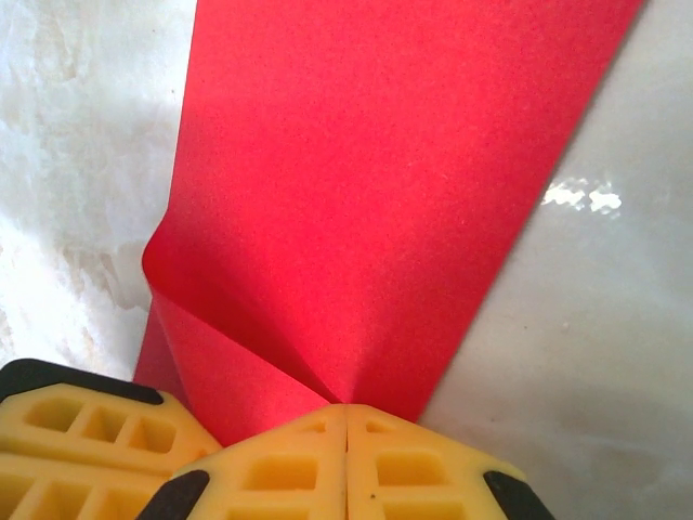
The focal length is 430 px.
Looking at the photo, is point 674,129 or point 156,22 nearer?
point 674,129

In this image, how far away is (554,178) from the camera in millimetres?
66

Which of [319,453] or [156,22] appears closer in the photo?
[319,453]

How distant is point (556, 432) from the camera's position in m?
0.073

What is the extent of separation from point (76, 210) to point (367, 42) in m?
0.145

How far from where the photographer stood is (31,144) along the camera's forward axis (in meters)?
0.183

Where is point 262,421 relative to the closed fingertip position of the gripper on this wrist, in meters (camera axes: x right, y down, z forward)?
(-0.024, 0.009, 0.026)

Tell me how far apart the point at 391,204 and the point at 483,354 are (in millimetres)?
33

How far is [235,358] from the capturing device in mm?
121

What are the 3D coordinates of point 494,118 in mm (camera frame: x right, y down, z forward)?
(24, -24, 69)

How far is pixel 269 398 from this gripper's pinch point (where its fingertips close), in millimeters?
31

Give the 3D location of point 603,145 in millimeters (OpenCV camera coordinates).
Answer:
(37, -17, 62)

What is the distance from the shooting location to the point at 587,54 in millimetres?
61

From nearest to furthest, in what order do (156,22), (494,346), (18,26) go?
1. (494,346)
2. (156,22)
3. (18,26)

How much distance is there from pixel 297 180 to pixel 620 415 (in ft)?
0.248

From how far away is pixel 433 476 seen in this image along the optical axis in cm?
7.0

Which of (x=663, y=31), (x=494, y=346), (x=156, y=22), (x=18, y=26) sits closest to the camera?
(x=663, y=31)

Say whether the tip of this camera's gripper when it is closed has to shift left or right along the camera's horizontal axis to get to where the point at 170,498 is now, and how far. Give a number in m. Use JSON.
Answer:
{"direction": "left", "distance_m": 0.024}

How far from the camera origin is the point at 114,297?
164 mm

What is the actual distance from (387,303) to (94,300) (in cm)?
14.2

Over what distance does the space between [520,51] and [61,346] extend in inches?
9.18

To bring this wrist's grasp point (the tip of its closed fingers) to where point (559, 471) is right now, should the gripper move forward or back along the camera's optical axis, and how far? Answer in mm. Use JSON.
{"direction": "back", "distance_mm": 19}

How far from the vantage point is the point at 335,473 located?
0.206ft

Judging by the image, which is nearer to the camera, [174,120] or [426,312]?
[426,312]

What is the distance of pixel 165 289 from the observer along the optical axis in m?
0.137

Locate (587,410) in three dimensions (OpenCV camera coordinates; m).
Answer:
(0.040, 0.024, 0.069)

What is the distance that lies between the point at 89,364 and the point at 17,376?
0.303 ft
